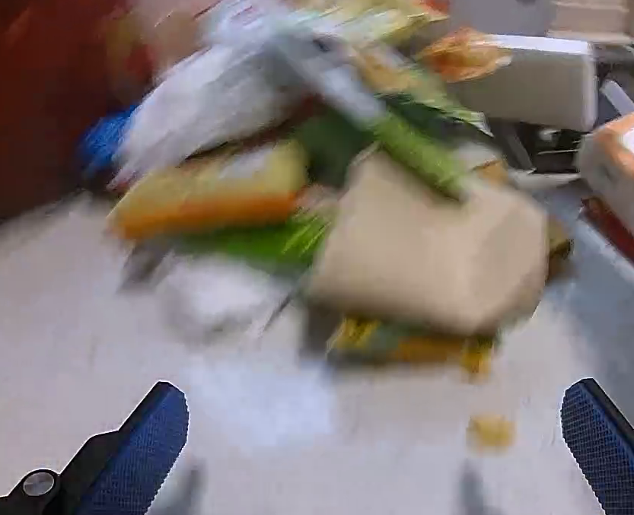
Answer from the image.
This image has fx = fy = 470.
Operator: Distance of the spot at (x=381, y=303) from the lens in cm? Digits only.
Robot: 16.7
Operator: Where in the image can you see the worktop?
Robot: (x=298, y=449)
Operator: Let me know the depth of the spot at (x=312, y=513). In cm, please. Digits only.
Robot: 15.3
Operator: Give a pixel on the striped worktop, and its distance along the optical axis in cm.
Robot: Not visible.
